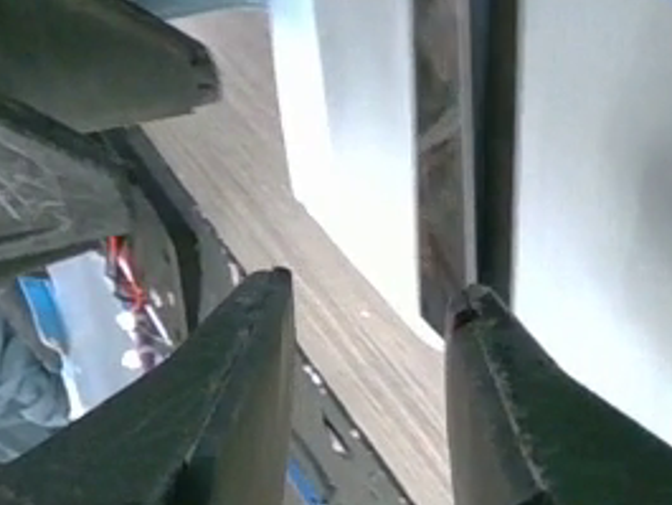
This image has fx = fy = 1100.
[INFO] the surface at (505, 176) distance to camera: 6.7 inches
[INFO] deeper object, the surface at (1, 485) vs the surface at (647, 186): the surface at (647, 186)
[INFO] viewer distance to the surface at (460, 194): 7.1 inches
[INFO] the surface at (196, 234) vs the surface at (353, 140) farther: the surface at (196, 234)
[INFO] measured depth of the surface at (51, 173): 7.6 inches
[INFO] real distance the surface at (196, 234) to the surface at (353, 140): 7.4 inches
